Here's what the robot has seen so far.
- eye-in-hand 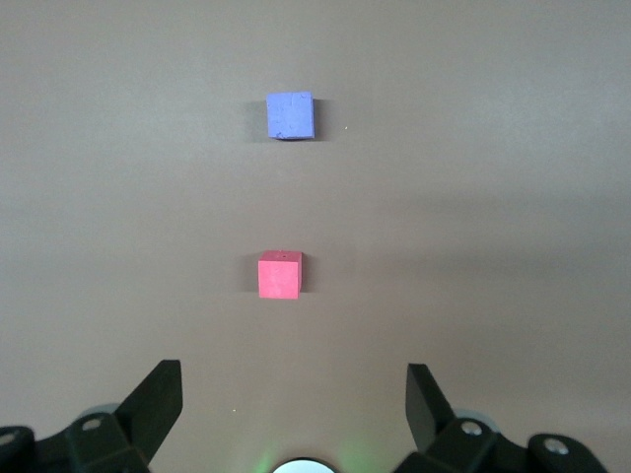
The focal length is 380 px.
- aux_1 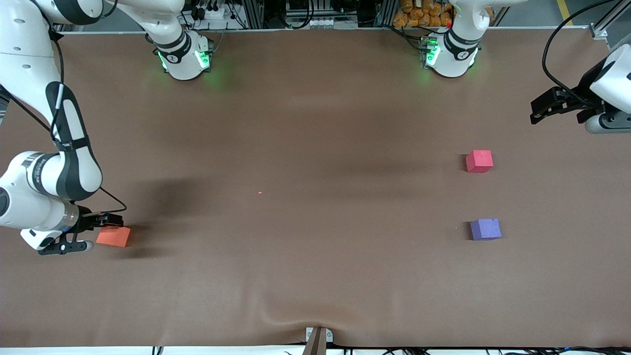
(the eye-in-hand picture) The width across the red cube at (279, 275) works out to 6.7 cm.
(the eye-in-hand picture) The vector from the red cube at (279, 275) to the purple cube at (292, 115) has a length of 22.9 cm.
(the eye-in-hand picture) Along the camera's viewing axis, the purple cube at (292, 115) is 52.1 cm out.
